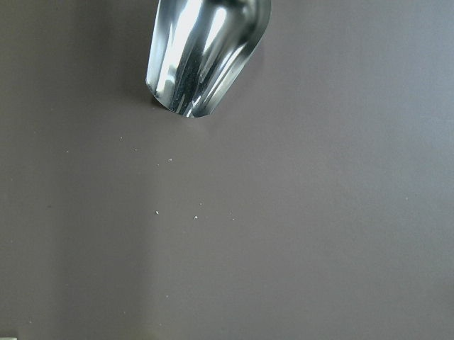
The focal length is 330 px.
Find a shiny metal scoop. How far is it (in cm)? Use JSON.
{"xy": [215, 51], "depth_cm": 31.7}
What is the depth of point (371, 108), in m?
0.340
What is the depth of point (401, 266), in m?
0.351
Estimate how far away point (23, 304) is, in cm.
33.1
